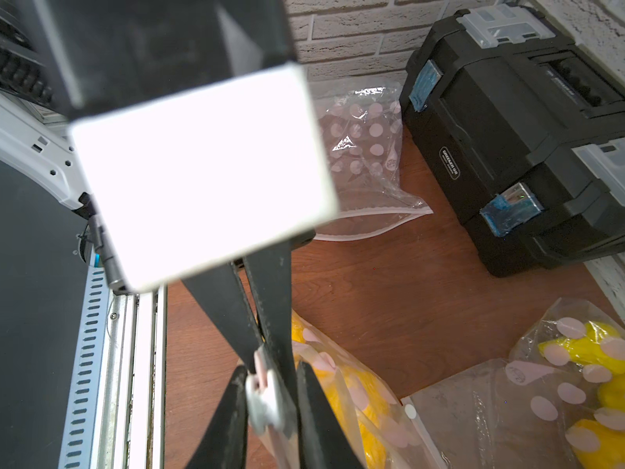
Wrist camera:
Distance from camera: which is greater, the spot at (499,50) or the spot at (108,386)? Reply in plain English.
The spot at (499,50), by depth.

Find the depth of the spot at (15,233). Reply in plain English.
Maybe 15.5 inches.

is the spot at (465,233) nearer to camera compared to the spot at (510,373)
no

What's the depth to the spot at (411,249)? Reply in plain English.
The camera is 19.1 inches from the spot at (411,249).

7.4 inches: is the spot at (462,98) farther than that from the camera?
yes

what is distance between the spot at (15,233) and the spot at (462,98)
Reply in plain English.
It comes to 31.1 inches.

What is the direct line distance between the spot at (411,249) and the spot at (510,373)? Reply in plain English.
7.9 inches or so.

